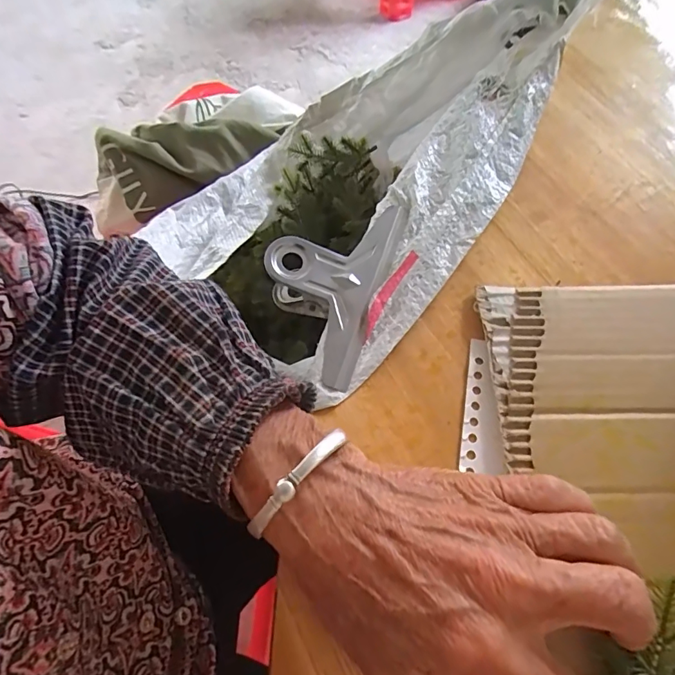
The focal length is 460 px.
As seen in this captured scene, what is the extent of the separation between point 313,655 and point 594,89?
0.410 metres

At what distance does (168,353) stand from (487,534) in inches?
6.07

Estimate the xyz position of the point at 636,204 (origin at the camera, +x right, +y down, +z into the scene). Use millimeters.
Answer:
(194, -86, 300)

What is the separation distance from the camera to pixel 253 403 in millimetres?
200

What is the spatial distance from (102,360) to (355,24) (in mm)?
1678

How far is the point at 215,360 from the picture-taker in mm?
220

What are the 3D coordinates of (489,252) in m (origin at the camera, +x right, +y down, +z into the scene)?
(0.094, -0.053, 0.285)

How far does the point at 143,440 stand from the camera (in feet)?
0.667

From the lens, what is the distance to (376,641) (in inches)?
6.51

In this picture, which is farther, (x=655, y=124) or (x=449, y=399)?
(x=655, y=124)

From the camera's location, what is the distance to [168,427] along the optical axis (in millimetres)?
198

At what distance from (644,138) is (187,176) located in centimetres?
49.3

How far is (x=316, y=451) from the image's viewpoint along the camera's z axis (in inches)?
7.21

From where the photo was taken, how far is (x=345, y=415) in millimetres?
239

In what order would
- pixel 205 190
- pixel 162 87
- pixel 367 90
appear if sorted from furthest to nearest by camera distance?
pixel 162 87
pixel 205 190
pixel 367 90

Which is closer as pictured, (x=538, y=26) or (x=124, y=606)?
(x=124, y=606)

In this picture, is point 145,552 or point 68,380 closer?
point 68,380

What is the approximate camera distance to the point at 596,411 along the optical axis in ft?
0.763

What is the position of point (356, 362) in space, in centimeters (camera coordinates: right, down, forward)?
(1.0, 1.4, 25.1)

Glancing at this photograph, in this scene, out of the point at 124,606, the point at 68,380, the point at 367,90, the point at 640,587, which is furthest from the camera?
the point at 367,90

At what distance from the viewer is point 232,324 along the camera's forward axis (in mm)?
243

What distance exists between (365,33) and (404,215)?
1.482m

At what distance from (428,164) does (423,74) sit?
0.172 meters
